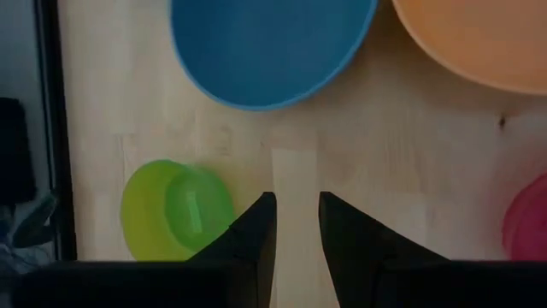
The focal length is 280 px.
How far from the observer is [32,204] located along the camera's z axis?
0.37m

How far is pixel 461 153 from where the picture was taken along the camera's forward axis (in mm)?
202

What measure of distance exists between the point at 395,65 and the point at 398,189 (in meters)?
0.10

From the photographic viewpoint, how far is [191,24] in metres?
0.21

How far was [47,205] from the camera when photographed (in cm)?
35.9

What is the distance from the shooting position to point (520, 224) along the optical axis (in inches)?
7.51

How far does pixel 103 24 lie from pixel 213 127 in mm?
197

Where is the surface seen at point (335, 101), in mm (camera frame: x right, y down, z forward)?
(50, -47, 233)

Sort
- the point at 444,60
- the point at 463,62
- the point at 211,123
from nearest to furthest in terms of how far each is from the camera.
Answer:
the point at 444,60 < the point at 463,62 < the point at 211,123

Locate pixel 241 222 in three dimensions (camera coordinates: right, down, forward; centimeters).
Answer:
(-1.0, 1.8, 7.8)

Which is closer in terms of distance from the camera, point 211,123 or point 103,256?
point 211,123

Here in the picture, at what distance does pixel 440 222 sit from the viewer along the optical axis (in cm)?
21.0

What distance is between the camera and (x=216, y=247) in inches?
2.51

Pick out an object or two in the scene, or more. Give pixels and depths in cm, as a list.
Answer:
- red-pink bowl (526,227): 18.9 cm
- lime green bowl (175,210): 30.0 cm

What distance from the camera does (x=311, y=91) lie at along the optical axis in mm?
169

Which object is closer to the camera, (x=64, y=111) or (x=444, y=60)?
(x=444, y=60)

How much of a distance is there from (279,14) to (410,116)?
13.9 centimetres

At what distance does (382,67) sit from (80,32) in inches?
14.13
